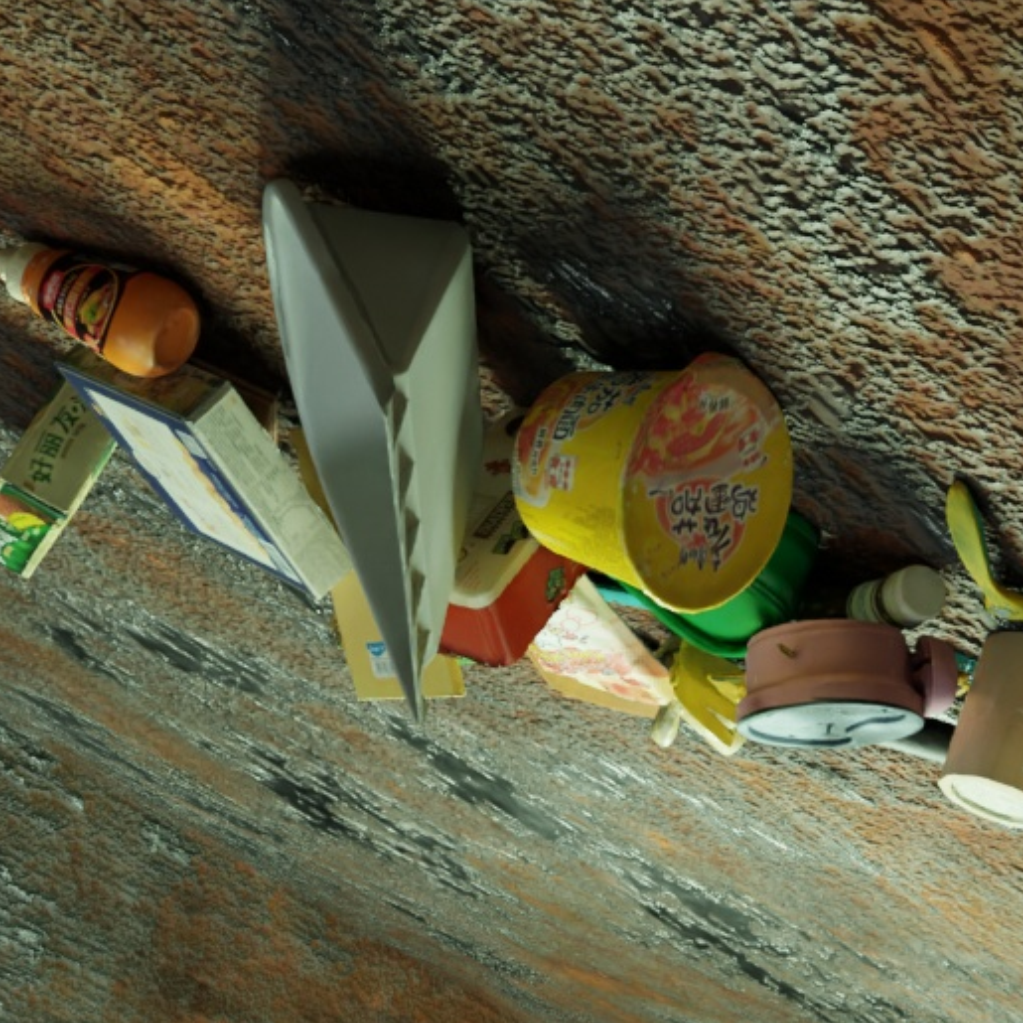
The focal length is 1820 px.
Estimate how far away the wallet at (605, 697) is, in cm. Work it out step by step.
Opposite edges: (533, 669), (655, 715)
True size ≈ 10.8 cm
Apparent size = √((655 - 533)² + (715 - 669)²) = 130 px
Distance = focal length · true size / apparent size = 1820 · 10.8 / 130 = 151.2 cm
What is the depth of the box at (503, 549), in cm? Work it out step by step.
Opposite edges: (518, 419), (463, 657)
True size ≈ 15.0 cm
Apparent size = √((518 - 463)² + (657 - 419)²) = 244 px
Distance = focal length · true size / apparent size = 1820 · 15.0 / 244 = 111.9 cm
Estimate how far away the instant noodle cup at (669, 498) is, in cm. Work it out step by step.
Opposite edges: (511, 482), (793, 482)
True size ≈ 16.0 cm
Apparent size = 793 - 511 = 282 px
Distance = focal length · true size / apparent size = 1820 · 16.0 / 282 = 103.3 cm
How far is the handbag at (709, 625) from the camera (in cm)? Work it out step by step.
Opposite edges: (604, 596), (812, 524)
True size ≈ 14.3 cm
Apparent size = √((812 - 604)² + (596 - 524)²) = 220 px
Distance = focal length · true size / apparent size = 1820 · 14.3 / 220 = 118.3 cm
